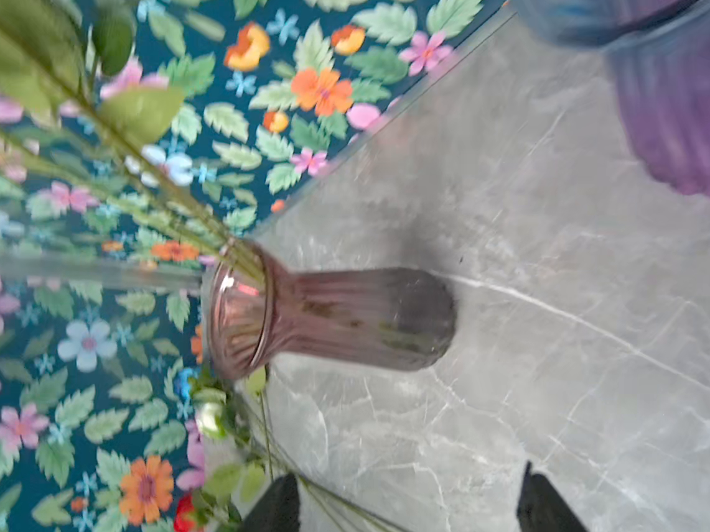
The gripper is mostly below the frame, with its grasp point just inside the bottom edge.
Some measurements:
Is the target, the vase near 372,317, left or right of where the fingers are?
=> The vase near 372,317 is positioned to the gripper's left.
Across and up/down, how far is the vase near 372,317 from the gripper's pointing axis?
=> The in-plane displacement from the gripper axis to the vase near 372,317 amounts to 0.9 inches to the left and 4.6 inches down.
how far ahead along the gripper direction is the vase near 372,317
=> The approach-axis offset between the TCP and the vase near 372,317 is 9.6 inches.
